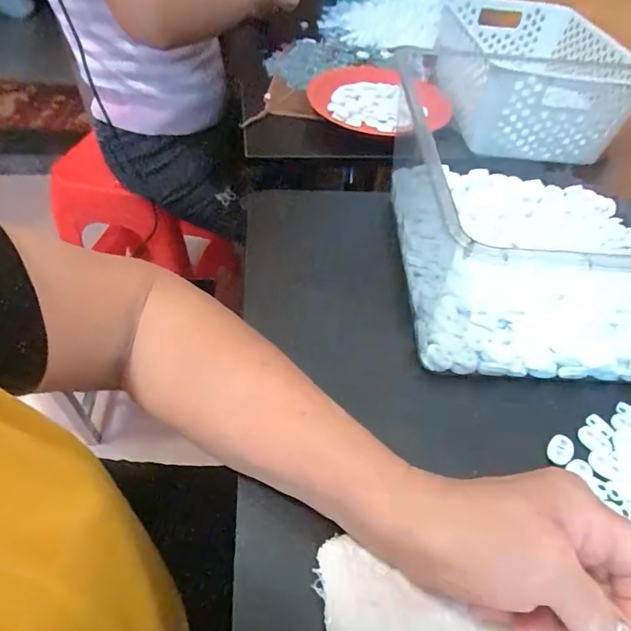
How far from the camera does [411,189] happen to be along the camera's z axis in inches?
18.34

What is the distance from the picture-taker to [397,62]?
2.458 ft

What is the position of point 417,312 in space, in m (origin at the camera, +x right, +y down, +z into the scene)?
(0.085, -0.002, 0.359)

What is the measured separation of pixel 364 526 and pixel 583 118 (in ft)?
1.813

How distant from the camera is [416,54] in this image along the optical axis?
0.693m

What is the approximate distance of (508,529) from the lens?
0.184 meters

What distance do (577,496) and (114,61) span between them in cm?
82.5

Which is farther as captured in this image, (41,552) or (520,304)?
(520,304)

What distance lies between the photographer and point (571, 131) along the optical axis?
54.0 centimetres

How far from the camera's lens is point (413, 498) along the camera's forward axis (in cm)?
20.5

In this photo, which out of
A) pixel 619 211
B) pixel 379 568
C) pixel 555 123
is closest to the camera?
pixel 379 568

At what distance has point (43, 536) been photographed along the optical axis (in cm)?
19.1

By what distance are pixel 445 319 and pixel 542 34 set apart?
2.188ft

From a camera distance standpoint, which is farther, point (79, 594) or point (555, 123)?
point (555, 123)

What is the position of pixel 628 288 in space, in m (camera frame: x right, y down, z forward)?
(0.277, -0.024, 0.384)

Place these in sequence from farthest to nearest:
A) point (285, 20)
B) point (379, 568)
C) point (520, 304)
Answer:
point (285, 20), point (520, 304), point (379, 568)

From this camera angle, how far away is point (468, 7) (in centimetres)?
71.7

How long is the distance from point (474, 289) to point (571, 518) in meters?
0.214

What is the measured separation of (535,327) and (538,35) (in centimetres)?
64.3

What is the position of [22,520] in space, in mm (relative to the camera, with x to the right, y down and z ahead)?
(-125, 87, 184)

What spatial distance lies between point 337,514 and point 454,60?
0.712 metres

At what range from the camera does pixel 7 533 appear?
177 mm
